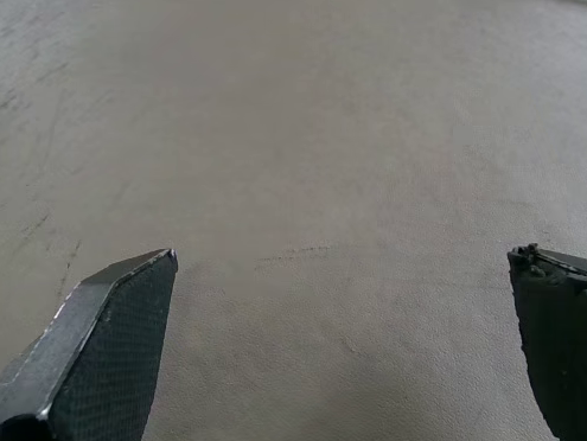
farther item, point (499, 211) vs point (346, 353) = Point (499, 211).
farther item, point (83, 209) vs point (235, 117) = Point (235, 117).
farther item, point (460, 112) vs point (187, 193) = Point (460, 112).
point (427, 184) depth (from camera) = 5.4 inches.
